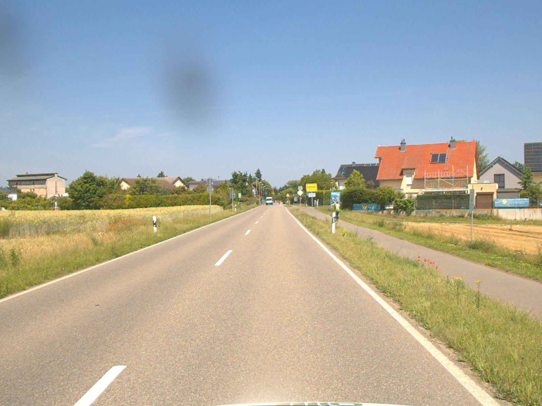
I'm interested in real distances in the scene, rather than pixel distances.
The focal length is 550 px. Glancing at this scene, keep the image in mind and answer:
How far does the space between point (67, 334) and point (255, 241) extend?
14.1 meters

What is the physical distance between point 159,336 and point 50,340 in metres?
1.19

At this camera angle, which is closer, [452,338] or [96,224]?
[452,338]

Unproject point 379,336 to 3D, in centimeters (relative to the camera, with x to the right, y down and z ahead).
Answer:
(123, 144, 615)

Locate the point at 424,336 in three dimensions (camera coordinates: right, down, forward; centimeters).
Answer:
(174, 144, 617)

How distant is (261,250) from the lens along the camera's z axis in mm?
16771

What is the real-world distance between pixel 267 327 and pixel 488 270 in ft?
34.9

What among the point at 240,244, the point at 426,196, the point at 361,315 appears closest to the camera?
the point at 361,315

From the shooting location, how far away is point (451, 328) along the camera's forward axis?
20.0 feet

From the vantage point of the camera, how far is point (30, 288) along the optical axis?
1039cm

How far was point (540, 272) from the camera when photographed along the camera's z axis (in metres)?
14.2

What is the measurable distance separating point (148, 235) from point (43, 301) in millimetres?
15043

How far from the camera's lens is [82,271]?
12.7 metres

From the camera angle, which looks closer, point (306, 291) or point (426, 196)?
point (306, 291)

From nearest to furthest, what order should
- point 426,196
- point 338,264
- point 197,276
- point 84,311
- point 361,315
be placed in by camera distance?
point 361,315 < point 84,311 < point 197,276 < point 338,264 < point 426,196

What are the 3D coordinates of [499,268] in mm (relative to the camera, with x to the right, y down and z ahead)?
(6583, 1800, 15575)

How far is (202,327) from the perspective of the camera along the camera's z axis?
6.59 metres

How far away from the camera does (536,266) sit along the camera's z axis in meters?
15.7

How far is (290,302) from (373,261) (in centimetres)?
507

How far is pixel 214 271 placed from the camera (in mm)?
11732

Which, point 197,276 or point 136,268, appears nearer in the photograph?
point 197,276

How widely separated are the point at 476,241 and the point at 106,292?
15.9 metres

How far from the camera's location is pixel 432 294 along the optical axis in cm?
822
